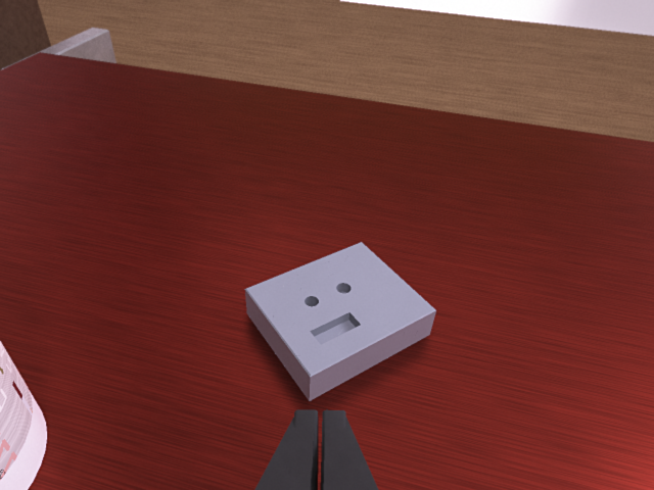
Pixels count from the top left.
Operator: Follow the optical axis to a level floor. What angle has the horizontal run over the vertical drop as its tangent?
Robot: 50 deg
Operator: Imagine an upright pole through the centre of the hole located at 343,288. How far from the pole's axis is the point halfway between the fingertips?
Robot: 9 cm
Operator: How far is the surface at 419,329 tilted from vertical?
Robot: 0 deg
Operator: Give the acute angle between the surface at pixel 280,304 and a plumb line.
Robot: 90 deg
